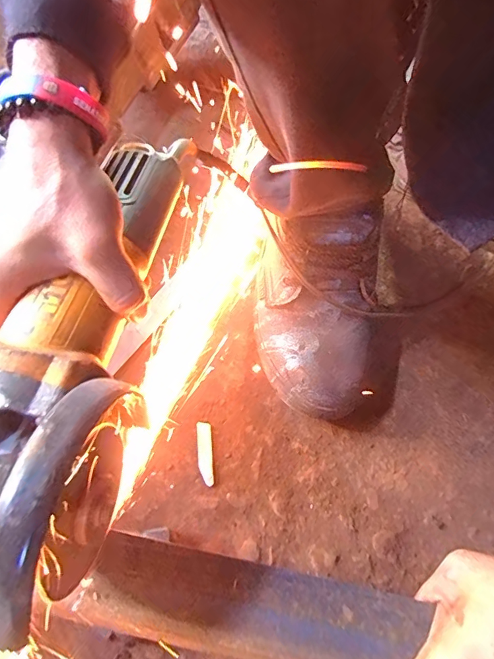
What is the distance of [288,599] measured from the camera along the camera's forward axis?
0.21m

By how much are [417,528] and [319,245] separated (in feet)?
0.83

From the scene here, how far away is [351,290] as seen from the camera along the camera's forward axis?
390 millimetres

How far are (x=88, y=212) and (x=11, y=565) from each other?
158 mm

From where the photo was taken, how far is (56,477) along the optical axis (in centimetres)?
14.9

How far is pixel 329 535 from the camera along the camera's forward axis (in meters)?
0.36

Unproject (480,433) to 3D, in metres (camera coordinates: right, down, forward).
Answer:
(0.218, 0.097, 0.405)

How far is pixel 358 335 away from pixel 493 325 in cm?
17.3

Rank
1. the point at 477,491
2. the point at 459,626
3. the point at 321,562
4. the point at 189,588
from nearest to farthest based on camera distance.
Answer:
1. the point at 459,626
2. the point at 189,588
3. the point at 321,562
4. the point at 477,491

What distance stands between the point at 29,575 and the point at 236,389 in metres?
0.27

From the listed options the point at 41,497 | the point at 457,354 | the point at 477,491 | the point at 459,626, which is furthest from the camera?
the point at 457,354

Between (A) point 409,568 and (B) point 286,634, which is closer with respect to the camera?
(B) point 286,634

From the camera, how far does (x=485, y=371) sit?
433mm

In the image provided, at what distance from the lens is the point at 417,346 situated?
1.435ft

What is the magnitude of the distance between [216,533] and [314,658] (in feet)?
0.56

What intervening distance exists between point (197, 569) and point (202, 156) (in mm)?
328

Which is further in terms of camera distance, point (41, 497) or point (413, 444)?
point (413, 444)

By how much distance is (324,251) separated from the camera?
367mm

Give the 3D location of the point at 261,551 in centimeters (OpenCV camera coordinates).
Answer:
(1.1, 17.9, 34.9)

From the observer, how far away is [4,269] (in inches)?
8.80

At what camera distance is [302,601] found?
0.682 feet

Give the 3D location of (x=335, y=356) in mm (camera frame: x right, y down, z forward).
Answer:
(77, 24, 377)

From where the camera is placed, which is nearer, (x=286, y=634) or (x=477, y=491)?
(x=286, y=634)
